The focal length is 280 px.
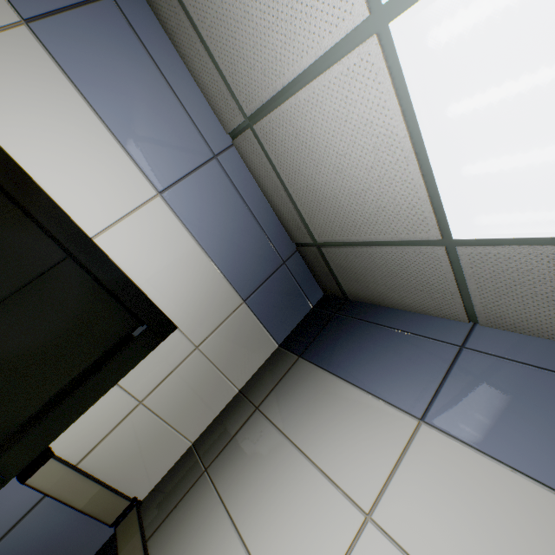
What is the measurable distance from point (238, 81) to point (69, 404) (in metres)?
2.15

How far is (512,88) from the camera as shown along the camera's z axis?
88 centimetres

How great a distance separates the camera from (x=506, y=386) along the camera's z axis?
133 cm

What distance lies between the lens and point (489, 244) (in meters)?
1.29

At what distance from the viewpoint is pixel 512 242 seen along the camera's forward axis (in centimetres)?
121

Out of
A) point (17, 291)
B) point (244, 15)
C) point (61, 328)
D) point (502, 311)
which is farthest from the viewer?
point (61, 328)

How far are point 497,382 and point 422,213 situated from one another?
909 mm

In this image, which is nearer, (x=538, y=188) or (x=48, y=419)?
(x=538, y=188)

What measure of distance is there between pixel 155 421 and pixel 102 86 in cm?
217

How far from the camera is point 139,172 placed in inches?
69.4

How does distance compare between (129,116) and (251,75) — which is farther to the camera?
(129,116)

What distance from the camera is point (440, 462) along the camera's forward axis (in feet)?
4.06

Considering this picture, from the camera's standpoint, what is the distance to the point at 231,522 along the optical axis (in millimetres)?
1513

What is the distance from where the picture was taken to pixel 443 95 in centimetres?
101

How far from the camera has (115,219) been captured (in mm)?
1715

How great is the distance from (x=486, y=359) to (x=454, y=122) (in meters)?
1.19

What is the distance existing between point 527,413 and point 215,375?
1.86m

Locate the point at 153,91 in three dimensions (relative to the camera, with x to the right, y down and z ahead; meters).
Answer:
(-0.79, -1.18, 1.76)

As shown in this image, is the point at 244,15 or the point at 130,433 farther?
the point at 130,433

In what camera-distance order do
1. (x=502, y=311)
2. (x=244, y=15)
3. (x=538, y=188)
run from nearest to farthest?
(x=538, y=188) < (x=244, y=15) < (x=502, y=311)

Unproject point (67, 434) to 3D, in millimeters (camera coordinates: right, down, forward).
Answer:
(-1269, 950, 1675)

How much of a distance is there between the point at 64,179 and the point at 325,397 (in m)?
2.03

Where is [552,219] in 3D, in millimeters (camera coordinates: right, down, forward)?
(1034, -217, 1042)
